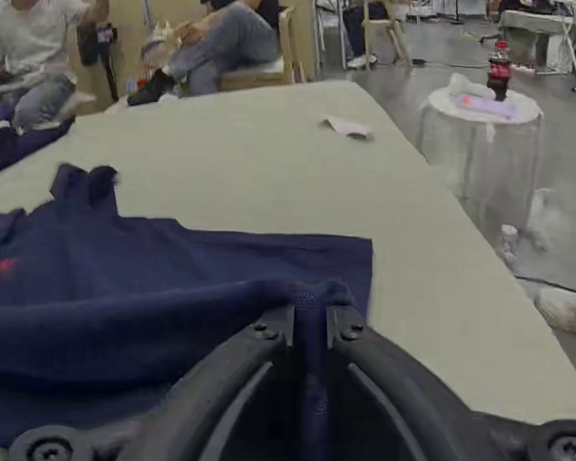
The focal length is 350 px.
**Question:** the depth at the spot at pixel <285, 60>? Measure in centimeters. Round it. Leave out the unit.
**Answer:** 141

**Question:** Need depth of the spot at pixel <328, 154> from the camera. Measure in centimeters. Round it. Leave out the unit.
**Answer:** 62

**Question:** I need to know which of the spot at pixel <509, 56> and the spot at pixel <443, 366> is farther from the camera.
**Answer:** spot at pixel <509, 56>

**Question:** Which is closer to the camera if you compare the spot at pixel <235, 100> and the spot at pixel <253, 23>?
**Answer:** spot at pixel <235, 100>

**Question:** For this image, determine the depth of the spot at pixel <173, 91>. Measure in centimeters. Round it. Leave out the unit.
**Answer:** 134

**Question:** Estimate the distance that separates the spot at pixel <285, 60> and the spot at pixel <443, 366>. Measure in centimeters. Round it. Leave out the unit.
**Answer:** 143

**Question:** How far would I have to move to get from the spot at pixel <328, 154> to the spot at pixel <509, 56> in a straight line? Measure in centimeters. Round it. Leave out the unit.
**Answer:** 392

